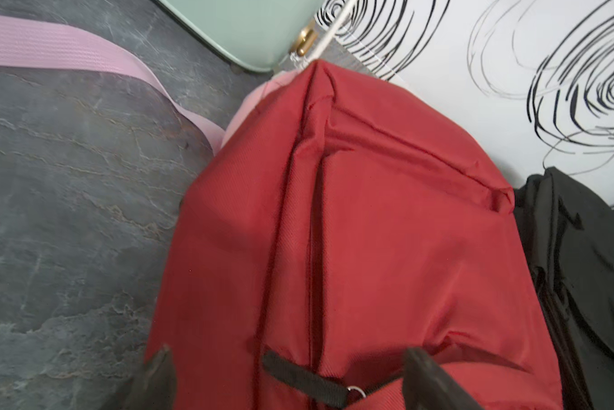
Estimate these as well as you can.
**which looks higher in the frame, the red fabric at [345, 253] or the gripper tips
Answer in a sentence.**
In the frame, the red fabric at [345, 253] appears higher than the gripper tips.

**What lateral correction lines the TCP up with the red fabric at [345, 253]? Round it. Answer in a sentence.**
Laterally, the red fabric lies away from the gripper tips by 3 centimeters right.

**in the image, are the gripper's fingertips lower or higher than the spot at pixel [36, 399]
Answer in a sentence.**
The gripper's fingertips are higher in the image.

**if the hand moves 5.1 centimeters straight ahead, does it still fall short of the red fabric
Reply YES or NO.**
YES.

